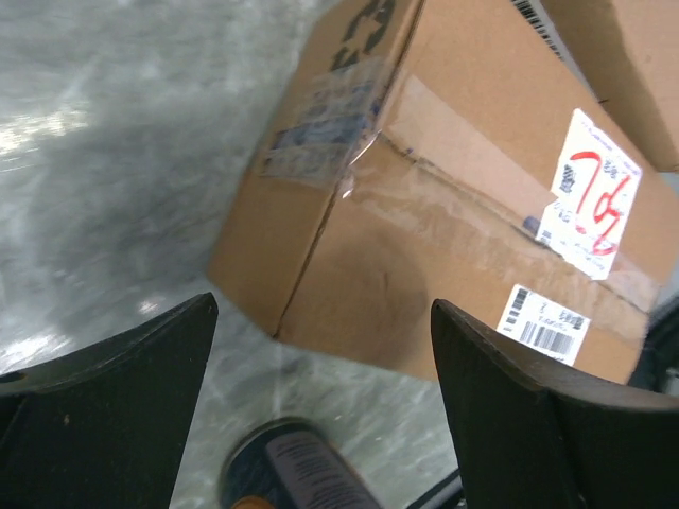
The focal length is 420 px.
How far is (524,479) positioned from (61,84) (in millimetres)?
202

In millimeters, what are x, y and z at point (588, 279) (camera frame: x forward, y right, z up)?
(214, 130, -12)

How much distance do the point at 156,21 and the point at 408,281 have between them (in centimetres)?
15.3

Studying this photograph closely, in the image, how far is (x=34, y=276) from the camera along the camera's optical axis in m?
0.172

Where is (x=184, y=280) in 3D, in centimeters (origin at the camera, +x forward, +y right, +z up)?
(20.4, -7.6, -1.2)

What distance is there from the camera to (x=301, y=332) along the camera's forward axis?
133 millimetres

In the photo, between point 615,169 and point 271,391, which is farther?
point 271,391

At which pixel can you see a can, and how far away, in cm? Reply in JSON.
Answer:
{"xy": [296, 471], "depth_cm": 20.8}

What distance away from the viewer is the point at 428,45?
0.133 metres

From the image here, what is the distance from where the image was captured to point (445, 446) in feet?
1.113

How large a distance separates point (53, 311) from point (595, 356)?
0.279 metres

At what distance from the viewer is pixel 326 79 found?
0.167m

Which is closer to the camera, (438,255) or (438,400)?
(438,255)

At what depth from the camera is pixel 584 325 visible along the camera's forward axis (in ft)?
0.725

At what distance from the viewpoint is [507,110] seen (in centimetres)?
15.9

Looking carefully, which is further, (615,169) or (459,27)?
(615,169)

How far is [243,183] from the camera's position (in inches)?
8.08

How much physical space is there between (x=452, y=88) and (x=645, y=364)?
527 mm
